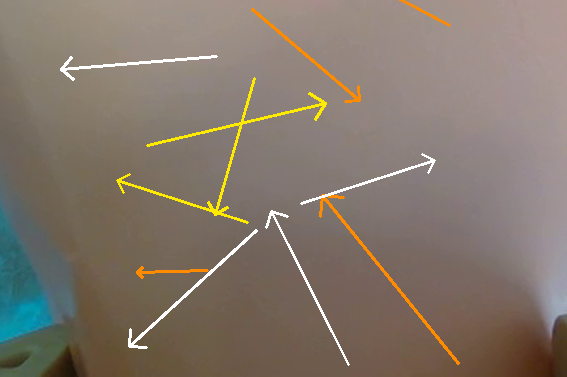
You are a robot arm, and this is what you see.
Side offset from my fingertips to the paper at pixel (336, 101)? 0.2 cm right
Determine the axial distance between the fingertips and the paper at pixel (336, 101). 1.0 cm
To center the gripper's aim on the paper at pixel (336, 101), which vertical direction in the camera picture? up
